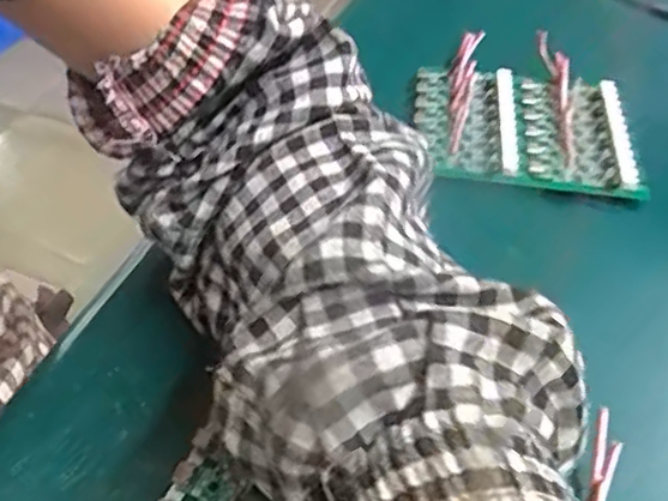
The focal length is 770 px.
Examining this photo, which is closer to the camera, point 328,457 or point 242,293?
point 328,457

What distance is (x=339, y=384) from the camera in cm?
19.3

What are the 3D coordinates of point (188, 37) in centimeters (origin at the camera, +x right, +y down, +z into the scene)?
(-5.0, -7.4, 26.7)

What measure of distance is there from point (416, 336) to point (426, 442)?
0.03 metres

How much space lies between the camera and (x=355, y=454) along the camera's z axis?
0.19 meters

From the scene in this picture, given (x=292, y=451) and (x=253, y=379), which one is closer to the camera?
(x=292, y=451)

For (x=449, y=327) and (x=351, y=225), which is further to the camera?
(x=351, y=225)

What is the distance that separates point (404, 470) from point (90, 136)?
7.35 inches

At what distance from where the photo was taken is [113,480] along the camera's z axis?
293 millimetres

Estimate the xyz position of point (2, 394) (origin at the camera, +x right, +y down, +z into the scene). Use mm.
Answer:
(-148, 64, 345)

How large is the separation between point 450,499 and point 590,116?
1.084 feet

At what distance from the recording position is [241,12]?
269mm

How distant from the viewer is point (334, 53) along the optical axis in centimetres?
27.8

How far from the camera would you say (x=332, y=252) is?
8.76 inches

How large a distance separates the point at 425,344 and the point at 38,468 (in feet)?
0.61

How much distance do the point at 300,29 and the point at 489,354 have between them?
0.14 m

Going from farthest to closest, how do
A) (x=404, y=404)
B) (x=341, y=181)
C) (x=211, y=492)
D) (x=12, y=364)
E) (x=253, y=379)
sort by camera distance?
(x=12, y=364)
(x=211, y=492)
(x=341, y=181)
(x=253, y=379)
(x=404, y=404)

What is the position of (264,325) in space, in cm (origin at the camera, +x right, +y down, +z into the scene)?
(-2.1, 2.3, 23.4)

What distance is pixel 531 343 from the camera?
20.7 centimetres

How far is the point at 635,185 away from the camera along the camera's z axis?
40.5 cm

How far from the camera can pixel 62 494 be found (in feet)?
0.95

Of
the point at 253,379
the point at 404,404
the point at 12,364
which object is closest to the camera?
the point at 404,404

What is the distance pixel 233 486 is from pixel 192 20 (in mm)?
169
